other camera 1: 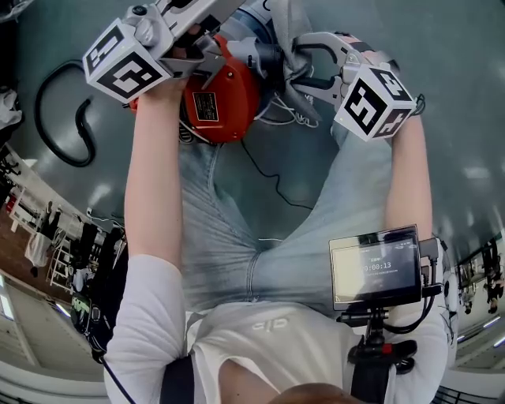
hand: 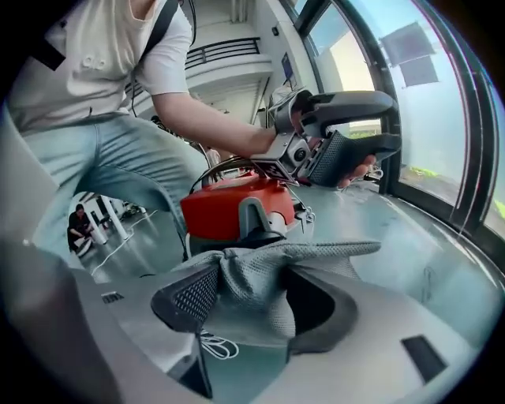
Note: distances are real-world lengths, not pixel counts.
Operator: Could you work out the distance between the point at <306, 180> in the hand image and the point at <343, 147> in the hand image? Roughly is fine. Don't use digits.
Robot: Six centimetres
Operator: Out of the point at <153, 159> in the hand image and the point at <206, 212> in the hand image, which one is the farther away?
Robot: The point at <153, 159> in the hand image
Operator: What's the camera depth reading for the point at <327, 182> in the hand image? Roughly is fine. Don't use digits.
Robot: Thirteen centimetres
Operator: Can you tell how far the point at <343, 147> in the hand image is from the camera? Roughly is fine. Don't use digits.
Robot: Eleven centimetres
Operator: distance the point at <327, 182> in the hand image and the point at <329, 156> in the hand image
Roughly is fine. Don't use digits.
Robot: Three centimetres
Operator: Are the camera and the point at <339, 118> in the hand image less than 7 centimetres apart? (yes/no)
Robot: No
